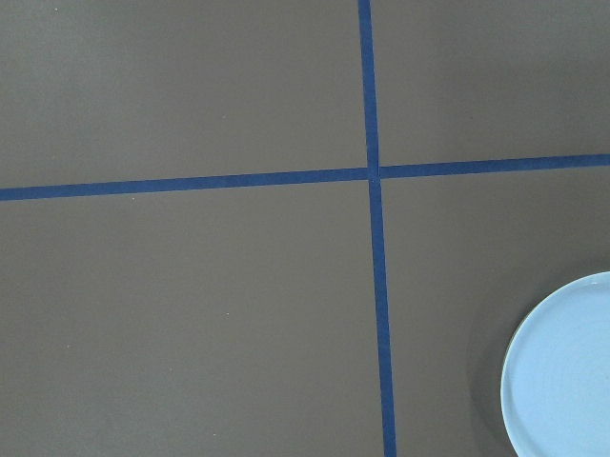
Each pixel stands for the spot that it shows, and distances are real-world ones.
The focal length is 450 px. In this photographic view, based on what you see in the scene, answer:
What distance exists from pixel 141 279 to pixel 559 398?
35.6 centimetres

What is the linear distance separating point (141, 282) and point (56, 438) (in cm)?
15.0

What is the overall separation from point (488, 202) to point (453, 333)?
4.39 inches

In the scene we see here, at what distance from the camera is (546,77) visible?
36.6cm

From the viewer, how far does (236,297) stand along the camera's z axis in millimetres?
372

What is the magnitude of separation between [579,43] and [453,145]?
0.434 ft

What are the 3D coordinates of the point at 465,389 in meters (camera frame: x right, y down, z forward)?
(0.131, 0.125, 0.366)

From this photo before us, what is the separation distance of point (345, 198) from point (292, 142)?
0.064m

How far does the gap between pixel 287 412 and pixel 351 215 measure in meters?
0.171

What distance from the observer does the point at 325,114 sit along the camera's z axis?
37.1 centimetres

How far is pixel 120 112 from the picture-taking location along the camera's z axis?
0.376m

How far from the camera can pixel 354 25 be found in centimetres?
37.1

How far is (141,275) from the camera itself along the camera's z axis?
0.374 metres

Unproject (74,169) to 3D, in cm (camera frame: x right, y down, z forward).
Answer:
(-19.3, -5.7, 37.7)

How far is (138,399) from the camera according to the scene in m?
0.374

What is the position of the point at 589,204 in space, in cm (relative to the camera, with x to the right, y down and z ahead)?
(23.2, -2.7, 36.5)

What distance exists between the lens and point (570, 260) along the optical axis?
365mm

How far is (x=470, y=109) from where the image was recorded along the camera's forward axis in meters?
0.368
